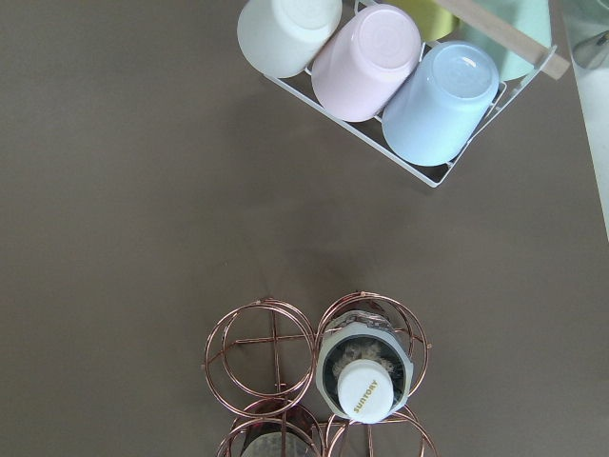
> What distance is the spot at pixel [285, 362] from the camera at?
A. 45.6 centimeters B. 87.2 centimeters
A. 45.6 centimeters
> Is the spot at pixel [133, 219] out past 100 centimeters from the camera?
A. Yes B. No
B. No
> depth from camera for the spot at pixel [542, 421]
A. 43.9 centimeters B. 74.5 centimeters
A. 43.9 centimeters
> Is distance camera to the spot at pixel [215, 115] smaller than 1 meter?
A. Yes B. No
A. Yes
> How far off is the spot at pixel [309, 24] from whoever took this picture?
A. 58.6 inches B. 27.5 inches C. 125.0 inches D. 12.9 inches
D. 12.9 inches
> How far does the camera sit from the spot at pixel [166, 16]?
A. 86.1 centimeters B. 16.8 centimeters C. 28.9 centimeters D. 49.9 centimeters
D. 49.9 centimeters
